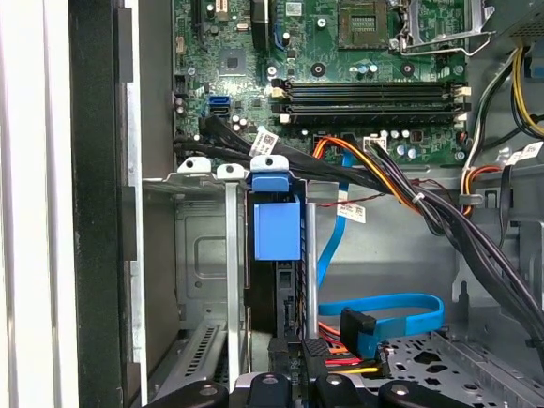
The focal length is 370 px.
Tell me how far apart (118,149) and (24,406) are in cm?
31.0

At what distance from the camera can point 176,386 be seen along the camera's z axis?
0.202 m

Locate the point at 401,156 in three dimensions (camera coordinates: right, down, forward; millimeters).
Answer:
(108, -40, 310)

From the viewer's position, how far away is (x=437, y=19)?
31.3cm

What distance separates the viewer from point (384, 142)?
0.298m

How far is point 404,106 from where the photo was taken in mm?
302

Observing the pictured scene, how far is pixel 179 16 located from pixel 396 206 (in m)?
0.247

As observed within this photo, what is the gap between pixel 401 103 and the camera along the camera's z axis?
308 millimetres

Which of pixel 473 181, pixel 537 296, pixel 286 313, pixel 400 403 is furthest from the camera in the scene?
pixel 473 181

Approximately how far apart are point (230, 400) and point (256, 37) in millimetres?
242

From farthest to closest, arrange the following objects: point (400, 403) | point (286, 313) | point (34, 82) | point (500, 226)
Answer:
point (34, 82), point (500, 226), point (286, 313), point (400, 403)

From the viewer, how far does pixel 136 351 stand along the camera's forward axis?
160 millimetres

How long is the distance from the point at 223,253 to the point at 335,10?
22.7cm

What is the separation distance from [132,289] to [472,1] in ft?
1.085

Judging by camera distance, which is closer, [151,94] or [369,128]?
[151,94]

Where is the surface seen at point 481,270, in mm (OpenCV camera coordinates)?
(121, 39, 212)

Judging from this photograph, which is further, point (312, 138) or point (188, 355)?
point (312, 138)

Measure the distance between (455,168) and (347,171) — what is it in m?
0.120

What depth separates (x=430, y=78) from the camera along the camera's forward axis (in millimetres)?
314

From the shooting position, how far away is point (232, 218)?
0.174m

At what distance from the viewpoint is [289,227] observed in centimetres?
17.1

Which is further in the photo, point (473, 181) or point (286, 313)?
point (473, 181)

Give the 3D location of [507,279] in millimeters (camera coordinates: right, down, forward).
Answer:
(141, 45, 218)
